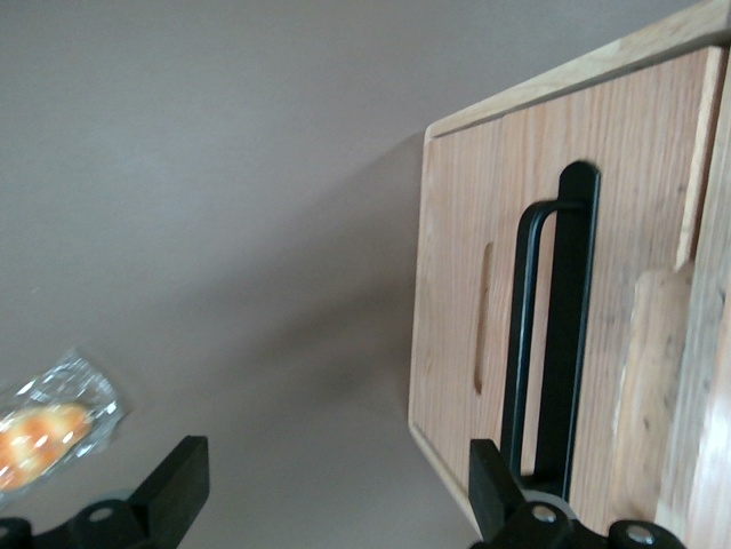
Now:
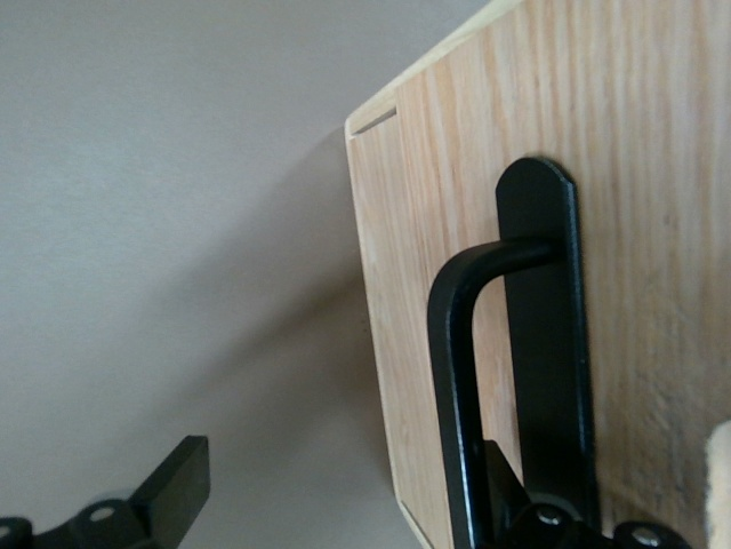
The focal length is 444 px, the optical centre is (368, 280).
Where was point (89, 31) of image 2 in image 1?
[267, 35]
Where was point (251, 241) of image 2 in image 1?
[342, 200]
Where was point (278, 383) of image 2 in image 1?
[339, 309]
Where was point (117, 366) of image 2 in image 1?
[233, 269]
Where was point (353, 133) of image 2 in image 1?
[432, 137]
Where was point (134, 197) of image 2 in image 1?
[270, 152]
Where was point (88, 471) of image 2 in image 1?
[198, 341]
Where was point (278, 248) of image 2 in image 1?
[360, 209]
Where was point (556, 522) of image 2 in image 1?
on the gripper
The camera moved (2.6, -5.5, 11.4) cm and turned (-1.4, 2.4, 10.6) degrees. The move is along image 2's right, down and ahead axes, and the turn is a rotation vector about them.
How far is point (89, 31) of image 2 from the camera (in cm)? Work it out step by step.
In image 1: (267, 35)
Lens distortion: small
With the camera's turn undone = (267, 35) rotated by (1.4, -2.4, -10.6) degrees = (200, 43)
Disparity in x = 200 − 89 = 111 px
Pixels from centre = 200 − 368 = -168 px
Depth = (focal length × move right − pixels from centre × move ahead) / disparity = (444 × 2.6 − (-168) × 11.4) / 111 = (1154.4 − (-1915.2)) / 111 = 3069.6 / 111 = 27.7 cm
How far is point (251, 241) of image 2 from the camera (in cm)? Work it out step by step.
In image 1: (342, 200)
Lens distortion: small
With the camera's turn undone = (342, 200) rotated by (1.4, -2.4, -10.6) degrees = (308, 196)
Disparity in x = 308 − 251 = 57 px
Pixels from centre = 308 − 368 = -60 px
Depth = (focal length × move right − pixels from centre × move ahead) / disparity = (444 × 2.6 − (-60) × 11.4) / 57 = (1154.4 − (-684)) / 57 = 1838.4 / 57 = 32.3 cm
